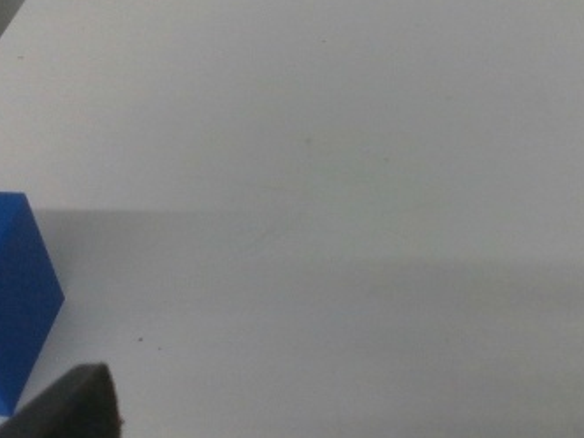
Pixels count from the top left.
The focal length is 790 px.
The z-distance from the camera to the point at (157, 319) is 27 cm.
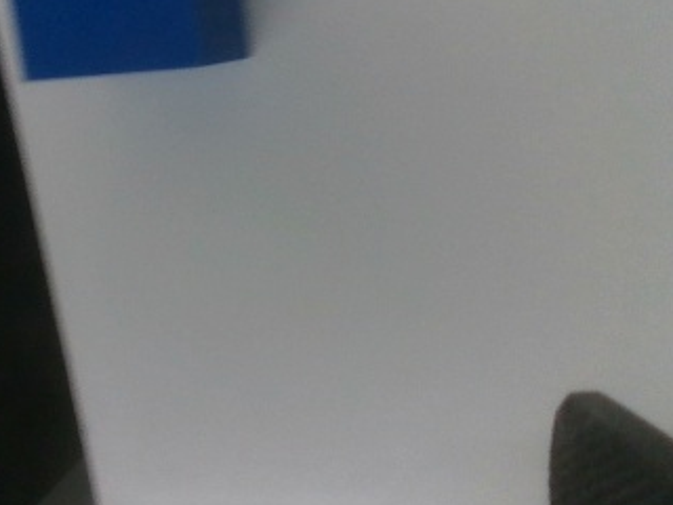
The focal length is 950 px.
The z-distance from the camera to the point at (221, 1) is 25 cm.
